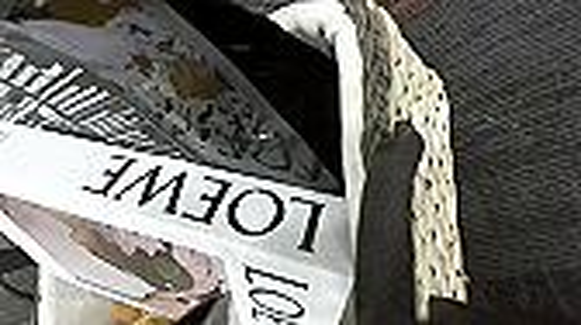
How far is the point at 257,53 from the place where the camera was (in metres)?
0.145

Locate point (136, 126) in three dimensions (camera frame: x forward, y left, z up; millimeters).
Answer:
(162, 78, 21)

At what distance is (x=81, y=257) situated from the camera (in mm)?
226

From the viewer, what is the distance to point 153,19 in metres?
0.101

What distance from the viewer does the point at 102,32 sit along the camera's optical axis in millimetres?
112

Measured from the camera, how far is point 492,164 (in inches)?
9.48

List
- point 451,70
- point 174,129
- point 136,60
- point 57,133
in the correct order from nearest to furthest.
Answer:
point 136,60 → point 174,129 → point 57,133 → point 451,70

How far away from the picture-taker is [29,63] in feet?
0.453

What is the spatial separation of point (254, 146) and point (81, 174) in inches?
4.12

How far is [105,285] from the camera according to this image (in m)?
0.263

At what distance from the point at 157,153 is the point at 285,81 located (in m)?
0.087

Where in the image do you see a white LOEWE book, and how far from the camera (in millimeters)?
[198, 198], 158 millimeters

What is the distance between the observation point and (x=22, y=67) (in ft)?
0.463

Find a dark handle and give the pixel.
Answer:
(385, 226)

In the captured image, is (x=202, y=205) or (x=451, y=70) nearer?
(x=202, y=205)

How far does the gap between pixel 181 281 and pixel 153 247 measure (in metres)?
0.038

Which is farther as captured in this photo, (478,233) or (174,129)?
(478,233)

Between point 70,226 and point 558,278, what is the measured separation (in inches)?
13.19

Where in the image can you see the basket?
[427, 174]

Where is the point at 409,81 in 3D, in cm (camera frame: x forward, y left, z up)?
(16.6, -7.0, 4.6)
